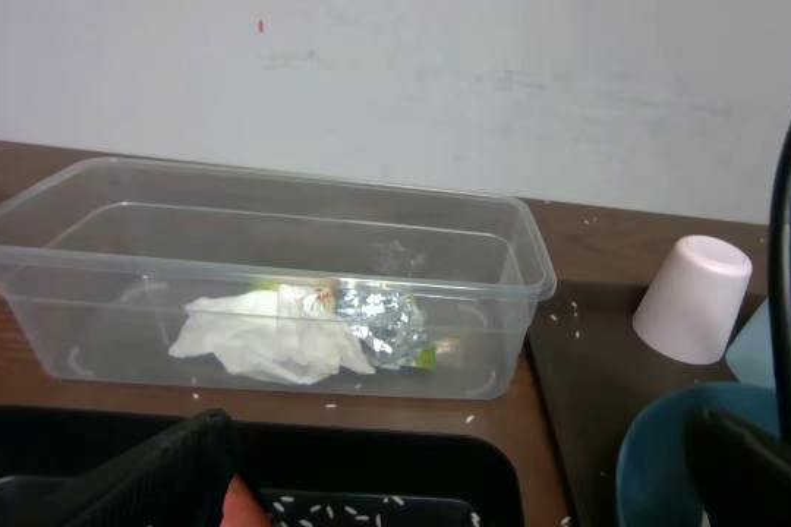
Does the hand's line of travel pass the foil at a distance of 4.3 centimetres or less?
Answer:
no
How far ahead of the fingertips is the foil, measured along the gripper's pointing direction? Give it in cm. No need to be exact.
Answer:
16
